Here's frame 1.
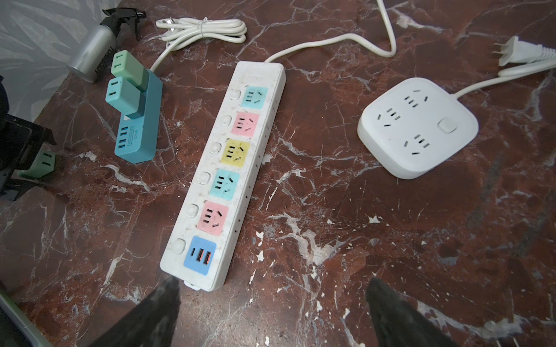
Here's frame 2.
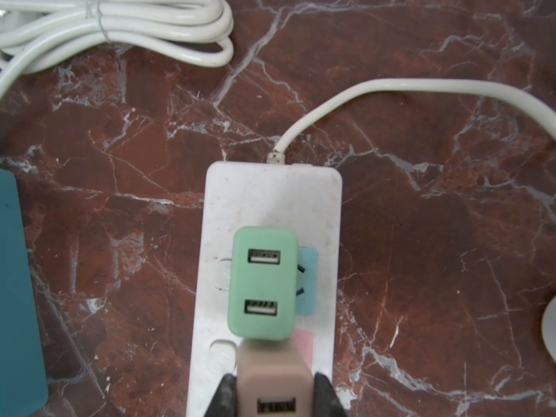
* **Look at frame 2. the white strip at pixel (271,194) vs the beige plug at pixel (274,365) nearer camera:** the beige plug
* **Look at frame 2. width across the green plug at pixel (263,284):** 2.5 cm
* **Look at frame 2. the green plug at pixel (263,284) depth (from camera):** 10.0 cm
